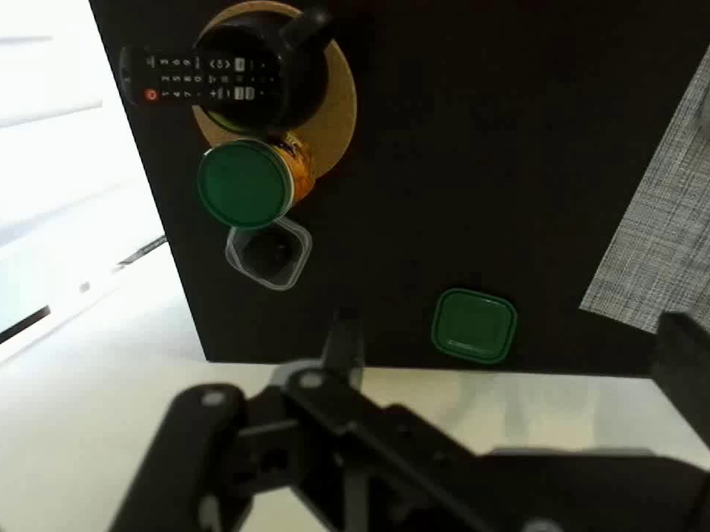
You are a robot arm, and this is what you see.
Depth of the remote from the viewer? Reply in plain English.
Maybe 44.6 centimetres.
Please report how much more distance separates the camera from the mug at (306, 89) than from the point at (334, 390). Reply in plain English.
The mug at (306, 89) is farther by 38.9 centimetres.
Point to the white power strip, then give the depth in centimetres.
I can't answer that: there isn't a white power strip in the photo.
